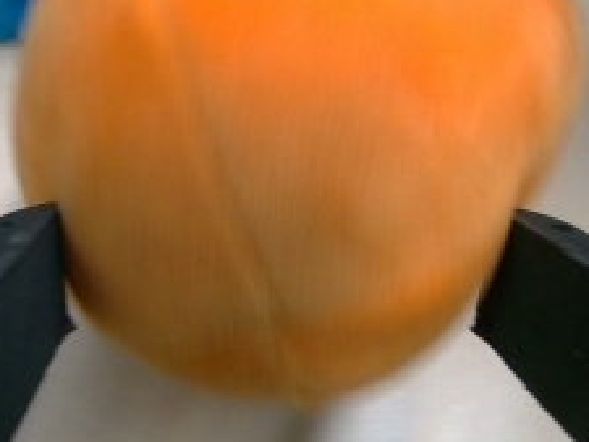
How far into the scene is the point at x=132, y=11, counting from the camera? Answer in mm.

68

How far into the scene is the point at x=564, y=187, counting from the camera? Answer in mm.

226

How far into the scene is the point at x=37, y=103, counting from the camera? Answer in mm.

81

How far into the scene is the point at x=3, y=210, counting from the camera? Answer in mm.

174

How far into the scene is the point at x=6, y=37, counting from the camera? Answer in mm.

215

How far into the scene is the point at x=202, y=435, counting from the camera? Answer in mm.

147

